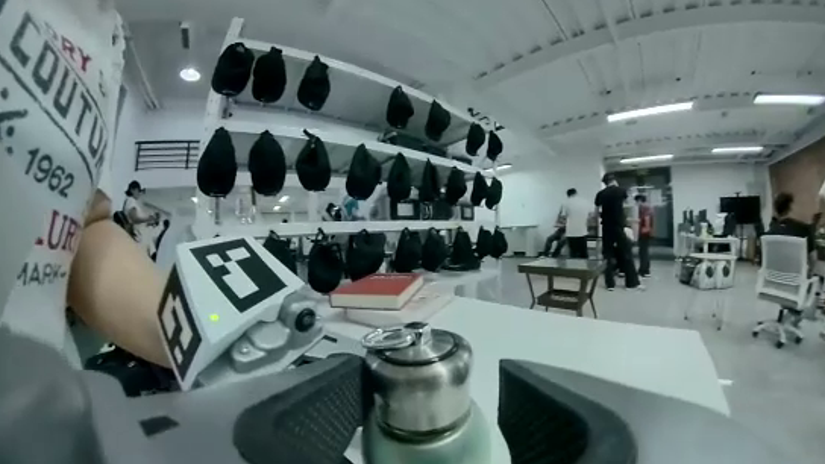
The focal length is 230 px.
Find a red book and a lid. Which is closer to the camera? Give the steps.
Red book: at (376, 291), depth ≈ 48.4 cm
Lid: at (413, 343), depth ≈ 10.3 cm
Compare the depths: 10.3 < 48.4
Answer: lid
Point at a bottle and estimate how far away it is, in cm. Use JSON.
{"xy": [426, 434], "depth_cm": 9.2}
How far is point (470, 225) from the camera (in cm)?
167.3
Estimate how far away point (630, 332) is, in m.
0.328
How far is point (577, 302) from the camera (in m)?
1.607
